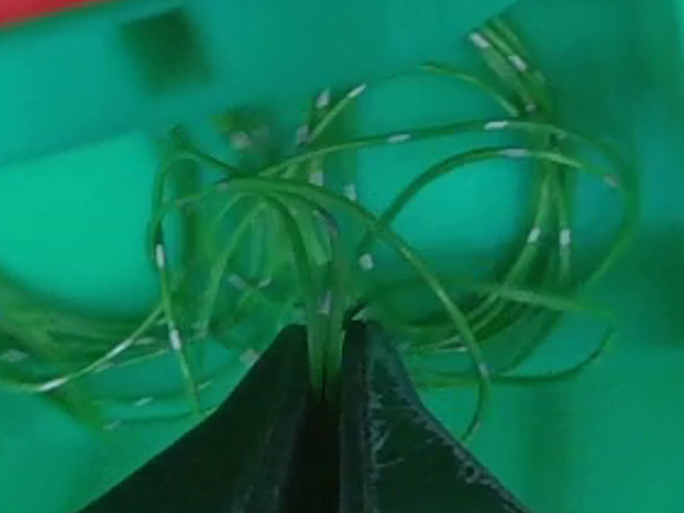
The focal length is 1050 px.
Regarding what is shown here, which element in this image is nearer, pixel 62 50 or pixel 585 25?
pixel 62 50

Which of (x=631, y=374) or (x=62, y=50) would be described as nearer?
(x=62, y=50)

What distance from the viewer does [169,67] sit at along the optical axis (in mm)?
75

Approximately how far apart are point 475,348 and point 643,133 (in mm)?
50

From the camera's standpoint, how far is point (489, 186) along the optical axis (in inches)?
6.59

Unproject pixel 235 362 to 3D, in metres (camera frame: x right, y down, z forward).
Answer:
(-0.019, 0.019, 0.198)

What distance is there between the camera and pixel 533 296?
0.572 ft

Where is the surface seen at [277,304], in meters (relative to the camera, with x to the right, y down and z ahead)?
(-0.011, 0.008, 0.188)

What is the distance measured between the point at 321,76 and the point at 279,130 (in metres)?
0.095

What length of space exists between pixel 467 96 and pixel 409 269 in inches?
1.33

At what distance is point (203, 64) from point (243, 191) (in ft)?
0.326

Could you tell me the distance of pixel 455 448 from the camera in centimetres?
10.0

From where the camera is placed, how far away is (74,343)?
20.1cm

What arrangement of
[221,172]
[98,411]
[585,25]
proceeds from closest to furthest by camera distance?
[585,25], [221,172], [98,411]

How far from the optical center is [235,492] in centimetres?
8.8

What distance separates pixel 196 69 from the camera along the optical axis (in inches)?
2.95

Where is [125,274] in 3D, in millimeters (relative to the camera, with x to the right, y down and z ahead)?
(-38, 3, 192)

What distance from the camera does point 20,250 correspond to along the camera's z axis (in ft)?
0.629

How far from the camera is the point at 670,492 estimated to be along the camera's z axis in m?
0.162

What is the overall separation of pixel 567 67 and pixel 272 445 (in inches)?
3.20

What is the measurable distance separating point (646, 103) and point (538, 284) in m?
0.037

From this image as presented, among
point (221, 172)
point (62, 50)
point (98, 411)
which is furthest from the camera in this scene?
point (98, 411)
